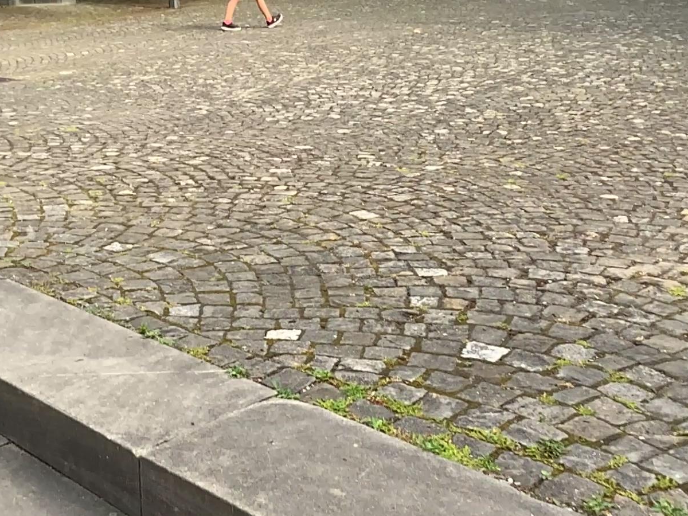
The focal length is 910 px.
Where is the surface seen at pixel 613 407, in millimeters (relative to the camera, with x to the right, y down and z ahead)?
(551, 305, 1881)

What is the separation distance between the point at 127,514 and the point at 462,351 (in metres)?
0.88

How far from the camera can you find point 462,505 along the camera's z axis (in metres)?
1.48

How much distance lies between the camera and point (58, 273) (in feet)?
8.82

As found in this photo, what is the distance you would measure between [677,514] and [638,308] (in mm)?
1104

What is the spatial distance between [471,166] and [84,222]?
6.12 feet

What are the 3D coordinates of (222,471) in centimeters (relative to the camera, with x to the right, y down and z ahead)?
(-21, 37, 157)

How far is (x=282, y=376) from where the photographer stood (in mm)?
2007

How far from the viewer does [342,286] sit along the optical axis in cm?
265

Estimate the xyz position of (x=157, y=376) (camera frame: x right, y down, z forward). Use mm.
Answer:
(-404, 258, 1972)

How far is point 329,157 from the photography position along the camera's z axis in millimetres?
4395

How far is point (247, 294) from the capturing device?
2.56 m

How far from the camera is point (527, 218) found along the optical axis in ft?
11.4

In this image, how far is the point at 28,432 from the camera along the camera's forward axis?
191 cm

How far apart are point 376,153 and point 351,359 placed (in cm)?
250

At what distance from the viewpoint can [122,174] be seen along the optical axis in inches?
160
